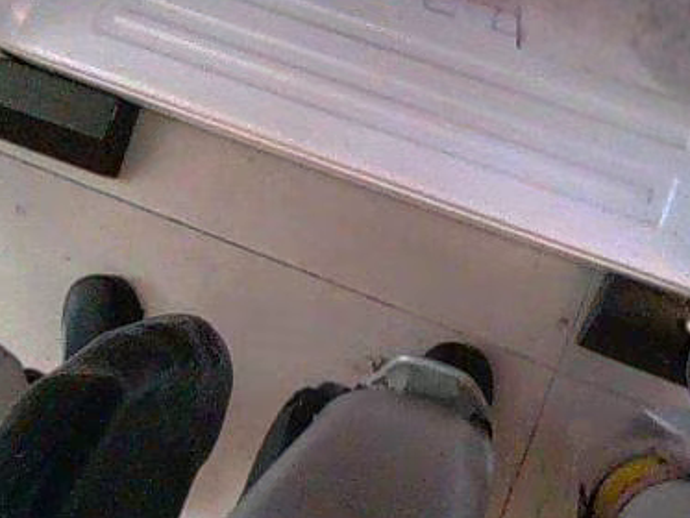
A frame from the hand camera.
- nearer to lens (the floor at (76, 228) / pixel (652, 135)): pixel (652, 135)
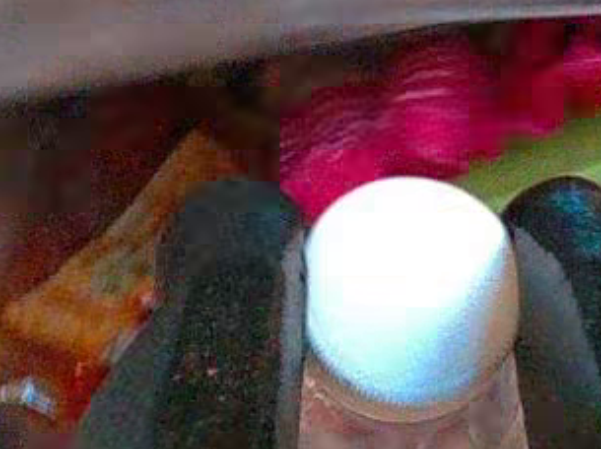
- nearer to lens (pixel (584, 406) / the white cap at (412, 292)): pixel (584, 406)
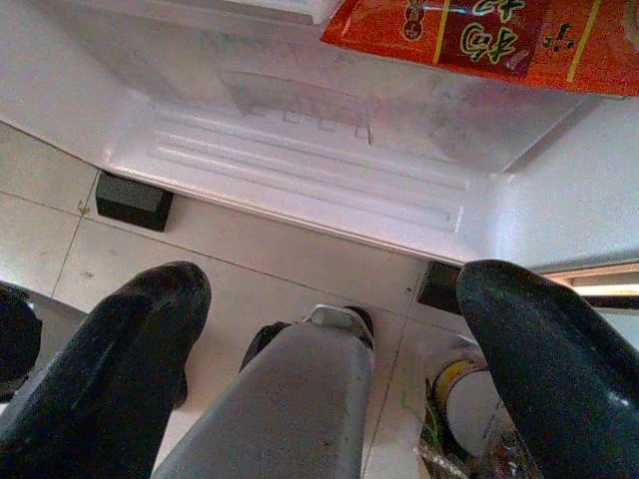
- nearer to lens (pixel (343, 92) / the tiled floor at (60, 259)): pixel (343, 92)
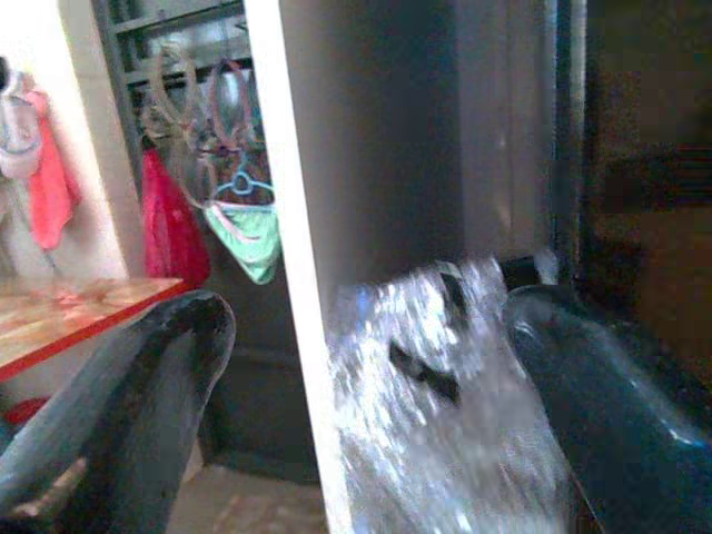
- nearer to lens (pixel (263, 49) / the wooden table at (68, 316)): pixel (263, 49)
